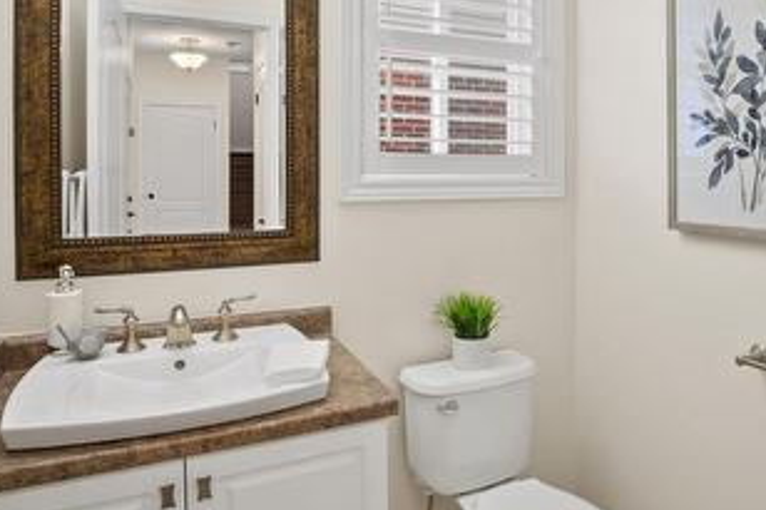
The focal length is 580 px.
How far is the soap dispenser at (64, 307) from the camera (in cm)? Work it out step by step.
Edge pixels: (62, 264), (64, 349)
Actual span ≈ 20.9 cm
Apparent span = √((64 − 62)² + (349 − 264)²) = 85 px
Depth = focal length × actual span / apparent span = 580 × 20.9 / 85 = 142.6 cm
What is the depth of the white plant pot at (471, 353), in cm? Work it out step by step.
Edge pixels: (451, 353), (491, 353)
Actual span ≈ 12.5 cm
Apparent span = 491 − 451 = 40 px
Depth = focal length × actual span / apparent span = 580 × 12.5 / 40 = 181.2 cm
